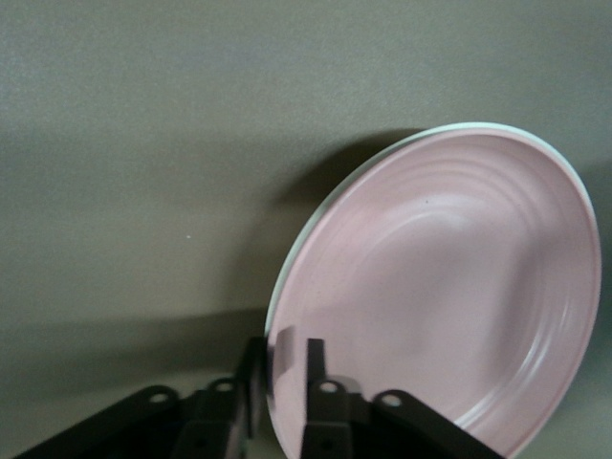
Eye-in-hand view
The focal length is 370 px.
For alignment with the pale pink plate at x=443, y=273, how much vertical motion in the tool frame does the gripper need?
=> 4.1 cm up.
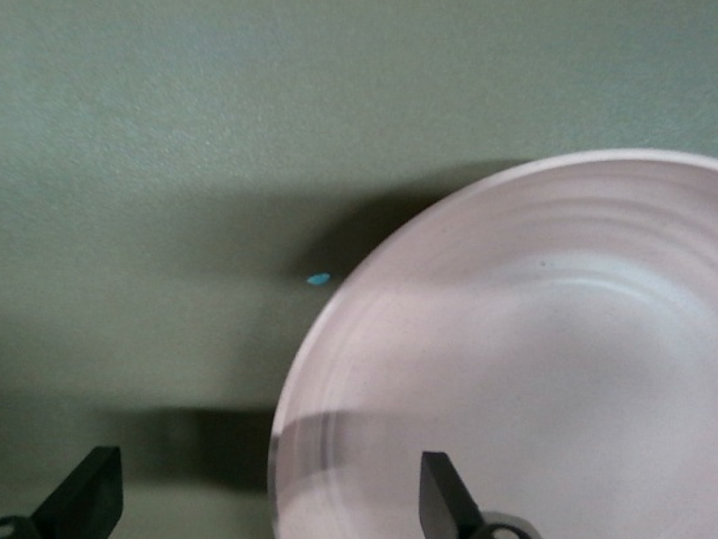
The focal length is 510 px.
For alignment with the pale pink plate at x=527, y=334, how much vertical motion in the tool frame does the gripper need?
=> 4.5 cm up.
